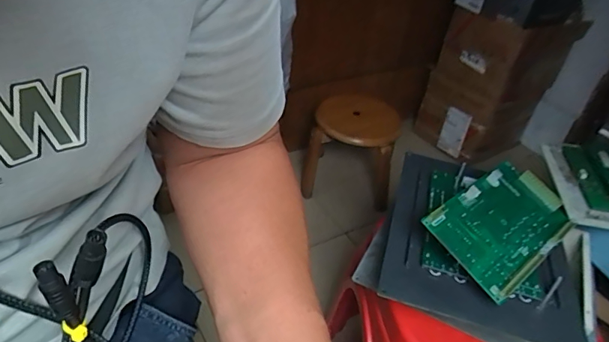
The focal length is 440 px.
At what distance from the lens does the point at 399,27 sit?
1470 millimetres

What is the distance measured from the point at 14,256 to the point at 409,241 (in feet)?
1.422

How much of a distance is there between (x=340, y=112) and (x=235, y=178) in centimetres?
103.2

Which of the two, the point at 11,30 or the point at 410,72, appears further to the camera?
the point at 410,72

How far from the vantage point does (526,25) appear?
45.87 inches

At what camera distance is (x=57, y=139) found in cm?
19.3

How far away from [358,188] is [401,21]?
57.1cm

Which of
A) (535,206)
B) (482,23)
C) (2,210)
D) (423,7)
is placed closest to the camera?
(2,210)

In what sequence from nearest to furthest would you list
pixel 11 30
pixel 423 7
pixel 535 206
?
pixel 11 30, pixel 535 206, pixel 423 7

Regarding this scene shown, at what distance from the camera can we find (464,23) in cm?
134.1

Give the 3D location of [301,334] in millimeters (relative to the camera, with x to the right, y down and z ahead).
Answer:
(-2, 89, 239)

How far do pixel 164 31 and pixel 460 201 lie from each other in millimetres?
441

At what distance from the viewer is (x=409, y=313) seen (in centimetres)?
55.9

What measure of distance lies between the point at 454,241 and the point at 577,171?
0.308 m

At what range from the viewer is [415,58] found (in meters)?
1.504

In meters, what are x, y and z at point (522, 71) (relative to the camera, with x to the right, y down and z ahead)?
(0.643, -0.293, 1.299)

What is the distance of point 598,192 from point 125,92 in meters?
0.636

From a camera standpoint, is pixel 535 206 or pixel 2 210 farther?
pixel 535 206

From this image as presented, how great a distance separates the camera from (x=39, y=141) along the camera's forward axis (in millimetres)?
188

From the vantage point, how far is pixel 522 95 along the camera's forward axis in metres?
1.368

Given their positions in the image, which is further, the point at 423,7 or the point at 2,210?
the point at 423,7

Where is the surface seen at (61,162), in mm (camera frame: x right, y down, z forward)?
(-110, -4, 199)

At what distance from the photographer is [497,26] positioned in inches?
48.73
